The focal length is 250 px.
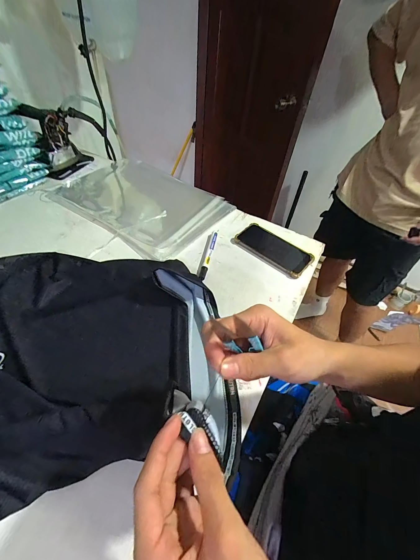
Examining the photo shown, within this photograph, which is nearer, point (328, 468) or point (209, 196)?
point (328, 468)

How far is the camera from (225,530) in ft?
0.46

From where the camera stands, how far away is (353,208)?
0.89m

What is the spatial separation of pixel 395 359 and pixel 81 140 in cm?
105.0

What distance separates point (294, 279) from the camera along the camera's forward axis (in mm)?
499

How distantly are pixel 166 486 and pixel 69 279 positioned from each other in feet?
1.31

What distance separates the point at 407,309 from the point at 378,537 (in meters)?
1.56

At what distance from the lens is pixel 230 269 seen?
50.8 centimetres

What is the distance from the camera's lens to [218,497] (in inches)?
6.08

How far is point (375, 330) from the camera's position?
1.49m

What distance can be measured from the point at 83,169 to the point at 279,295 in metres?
0.63

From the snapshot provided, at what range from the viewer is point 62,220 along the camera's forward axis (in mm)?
577

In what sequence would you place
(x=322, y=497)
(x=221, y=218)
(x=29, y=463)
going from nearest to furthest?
(x=29, y=463), (x=322, y=497), (x=221, y=218)

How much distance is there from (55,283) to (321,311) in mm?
1394

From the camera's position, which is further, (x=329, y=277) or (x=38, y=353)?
(x=329, y=277)

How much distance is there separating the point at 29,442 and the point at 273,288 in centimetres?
42.3

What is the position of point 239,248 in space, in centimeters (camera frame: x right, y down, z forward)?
(6.4, -7.0, 55.0)

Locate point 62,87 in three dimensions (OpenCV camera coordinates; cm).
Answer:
(-44.4, -58.0, 74.8)

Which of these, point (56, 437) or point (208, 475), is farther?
point (56, 437)

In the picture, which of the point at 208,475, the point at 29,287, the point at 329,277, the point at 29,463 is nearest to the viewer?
the point at 208,475

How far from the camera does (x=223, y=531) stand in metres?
0.14

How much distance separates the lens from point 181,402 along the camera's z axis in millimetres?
225

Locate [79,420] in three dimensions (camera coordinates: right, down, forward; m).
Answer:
(-0.157, 0.169, 0.298)
